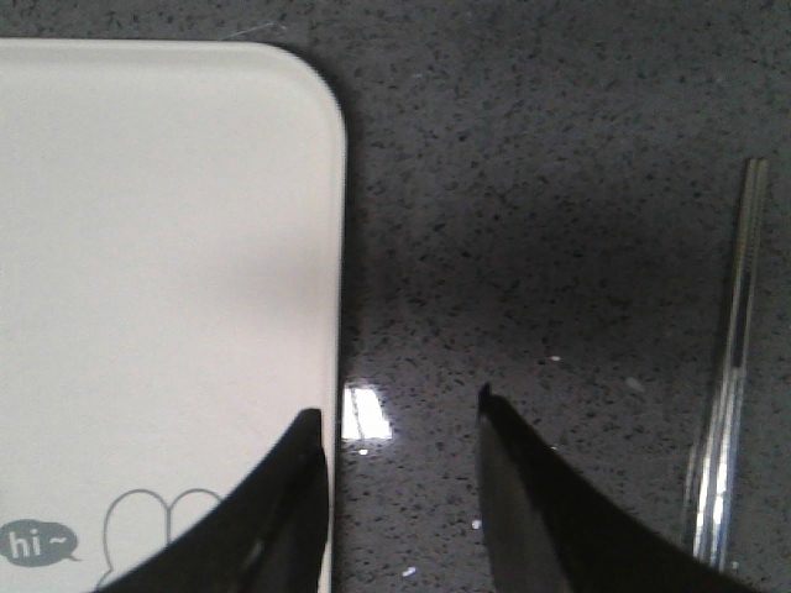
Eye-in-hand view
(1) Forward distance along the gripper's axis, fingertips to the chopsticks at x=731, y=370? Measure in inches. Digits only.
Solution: 4.0
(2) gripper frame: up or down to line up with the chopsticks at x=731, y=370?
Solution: down
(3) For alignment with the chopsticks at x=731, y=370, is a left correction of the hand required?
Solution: no
